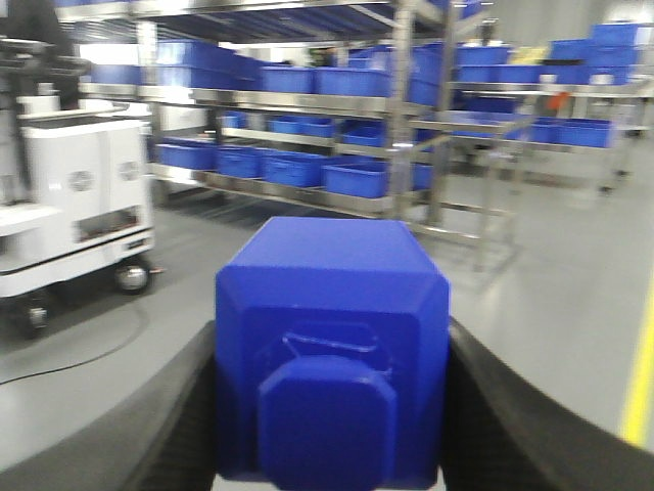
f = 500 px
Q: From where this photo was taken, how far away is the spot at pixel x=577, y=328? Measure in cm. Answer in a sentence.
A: The distance from the camera to the spot at pixel x=577, y=328 is 214.2 cm.
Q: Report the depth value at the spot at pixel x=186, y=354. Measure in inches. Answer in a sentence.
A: The distance from the camera to the spot at pixel x=186, y=354 is 4.1 in.
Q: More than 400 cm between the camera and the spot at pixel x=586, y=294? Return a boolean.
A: false
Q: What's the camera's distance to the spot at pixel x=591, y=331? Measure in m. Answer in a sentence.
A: In camera coordinates, the spot at pixel x=591, y=331 has a depth of 2.116 m.
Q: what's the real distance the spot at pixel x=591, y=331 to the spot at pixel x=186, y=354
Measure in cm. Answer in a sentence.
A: The spot at pixel x=591, y=331 and the spot at pixel x=186, y=354 are 233.3 cm apart.
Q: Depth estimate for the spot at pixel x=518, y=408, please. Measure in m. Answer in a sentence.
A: The spot at pixel x=518, y=408 sits 0.082 m from the camera.
